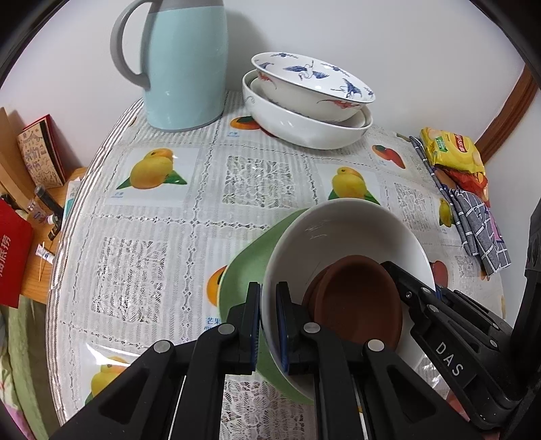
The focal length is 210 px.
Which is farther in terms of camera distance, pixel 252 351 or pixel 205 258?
pixel 205 258

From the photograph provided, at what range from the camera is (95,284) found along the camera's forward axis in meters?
0.143

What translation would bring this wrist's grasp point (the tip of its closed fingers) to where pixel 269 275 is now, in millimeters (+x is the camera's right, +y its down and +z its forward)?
(2, -16, -32)

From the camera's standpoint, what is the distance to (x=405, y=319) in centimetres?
11.8

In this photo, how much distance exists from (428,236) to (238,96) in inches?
15.80

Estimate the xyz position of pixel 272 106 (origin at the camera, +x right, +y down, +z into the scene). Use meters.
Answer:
(0.006, -0.141, 0.196)

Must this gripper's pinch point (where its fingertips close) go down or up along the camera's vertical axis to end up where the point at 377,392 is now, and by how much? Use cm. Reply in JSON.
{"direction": "down", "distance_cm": 1.6}

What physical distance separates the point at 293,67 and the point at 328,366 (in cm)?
38.8

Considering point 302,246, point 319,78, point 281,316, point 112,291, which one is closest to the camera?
point 281,316

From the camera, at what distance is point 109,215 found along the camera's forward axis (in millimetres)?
175

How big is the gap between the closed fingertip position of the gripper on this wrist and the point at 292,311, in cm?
4.4

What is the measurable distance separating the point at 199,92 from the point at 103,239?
0.211 meters

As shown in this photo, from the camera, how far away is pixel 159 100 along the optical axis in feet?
0.668

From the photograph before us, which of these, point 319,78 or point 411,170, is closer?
point 319,78

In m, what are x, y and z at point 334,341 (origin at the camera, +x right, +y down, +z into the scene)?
(0.026, 0.040, 0.069)

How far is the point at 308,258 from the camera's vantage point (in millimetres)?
128

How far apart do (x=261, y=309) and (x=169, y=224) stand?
0.455ft

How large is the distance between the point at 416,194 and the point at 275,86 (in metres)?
0.283

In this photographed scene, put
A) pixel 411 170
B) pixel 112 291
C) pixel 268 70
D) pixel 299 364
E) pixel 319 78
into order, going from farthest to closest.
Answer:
pixel 411 170 → pixel 319 78 → pixel 268 70 → pixel 112 291 → pixel 299 364

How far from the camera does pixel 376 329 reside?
11.3cm

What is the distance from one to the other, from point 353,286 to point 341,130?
0.580ft

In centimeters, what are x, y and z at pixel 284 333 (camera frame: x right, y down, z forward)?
(0.7, 4.0, 7.8)

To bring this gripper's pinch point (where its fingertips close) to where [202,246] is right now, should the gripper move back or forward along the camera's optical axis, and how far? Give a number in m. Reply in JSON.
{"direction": "forward", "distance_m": 0.053}

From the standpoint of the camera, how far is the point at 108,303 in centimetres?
14.1

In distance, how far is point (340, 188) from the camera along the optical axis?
24.2 centimetres

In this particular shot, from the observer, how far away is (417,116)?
353 millimetres

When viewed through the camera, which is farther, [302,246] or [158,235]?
[158,235]
